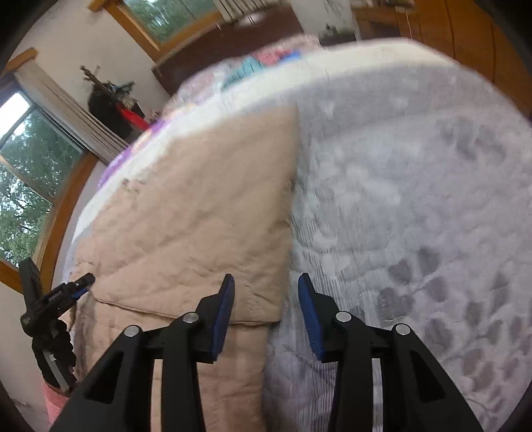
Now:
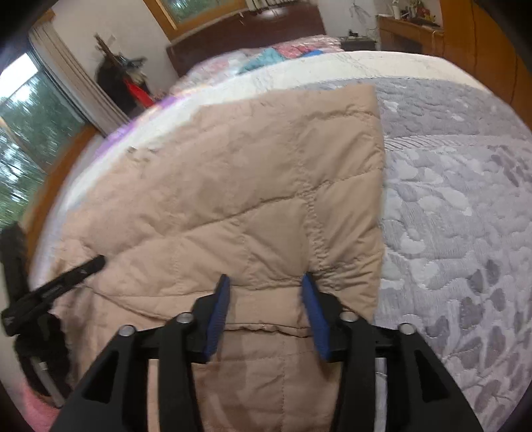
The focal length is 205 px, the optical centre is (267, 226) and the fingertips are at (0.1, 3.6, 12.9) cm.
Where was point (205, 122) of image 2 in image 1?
[177, 154]
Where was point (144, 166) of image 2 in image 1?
[135, 196]
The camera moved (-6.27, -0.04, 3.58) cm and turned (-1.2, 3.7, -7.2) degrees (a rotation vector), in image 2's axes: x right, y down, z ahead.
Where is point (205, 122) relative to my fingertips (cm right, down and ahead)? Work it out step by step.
Match in image 1: (177, 154)
Lens distortion: too large to triangulate
Depth: about 25.1 cm
Right of the camera: about -8.7 cm
Down from the camera: about -14.6 cm
Offset = (right, down, depth) - fingertips = (-8.7, -14.6, 25.1) - (0.1, 3.6, 12.9) = (-8.8, -18.2, 12.2) cm
If I closed now, would that point be between the fingertips? no
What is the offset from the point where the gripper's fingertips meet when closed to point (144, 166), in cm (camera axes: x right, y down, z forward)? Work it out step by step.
Match in image 1: (135, 196)
Lens distortion: too large to triangulate
Depth: about 26.5 cm
Right of the camera: about -19.1 cm
Down from the camera: about -9.3 cm
Offset = (right, down, depth) - fingertips = (-19.1, -9.3, 26.5) - (0.1, 3.6, 12.9) = (-19.2, -12.9, 13.6) cm
If I closed now, would that point be between the fingertips? no
